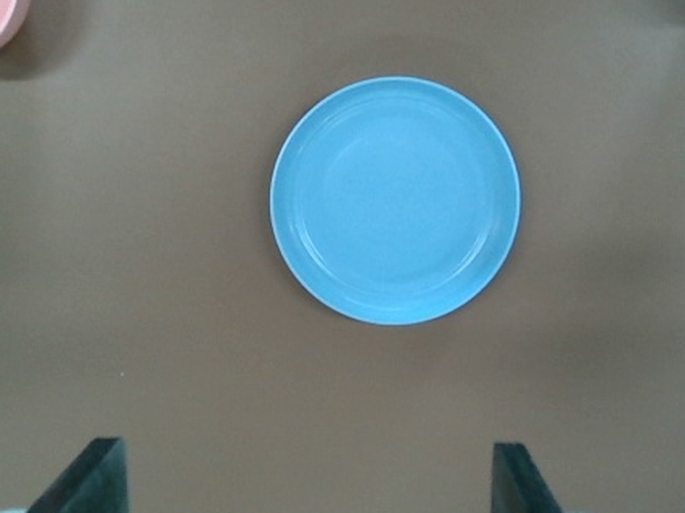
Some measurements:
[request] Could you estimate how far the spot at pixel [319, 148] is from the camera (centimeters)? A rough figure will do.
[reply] The spot at pixel [319, 148] sits 50cm from the camera.
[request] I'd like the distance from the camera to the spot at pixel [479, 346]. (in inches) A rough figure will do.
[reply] In this image, the depth of the spot at pixel [479, 346] is roughly 21in.
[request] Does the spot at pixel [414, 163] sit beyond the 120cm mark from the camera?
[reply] no
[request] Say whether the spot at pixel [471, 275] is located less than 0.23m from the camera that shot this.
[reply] no
